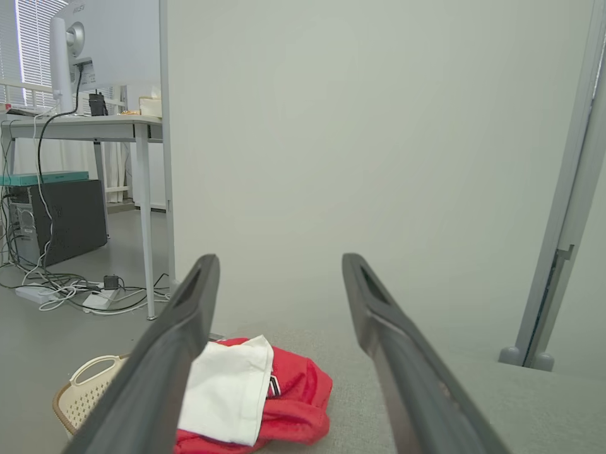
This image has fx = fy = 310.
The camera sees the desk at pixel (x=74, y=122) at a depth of 1184mm.
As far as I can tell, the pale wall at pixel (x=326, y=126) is 786mm from the camera.
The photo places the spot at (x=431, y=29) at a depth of 687mm.
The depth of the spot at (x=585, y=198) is 656mm.
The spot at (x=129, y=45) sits 1239mm from the camera.
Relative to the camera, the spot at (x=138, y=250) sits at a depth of 2178mm.
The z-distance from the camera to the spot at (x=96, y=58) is 1297mm.
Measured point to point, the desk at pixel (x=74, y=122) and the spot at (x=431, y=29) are 1283mm apart.
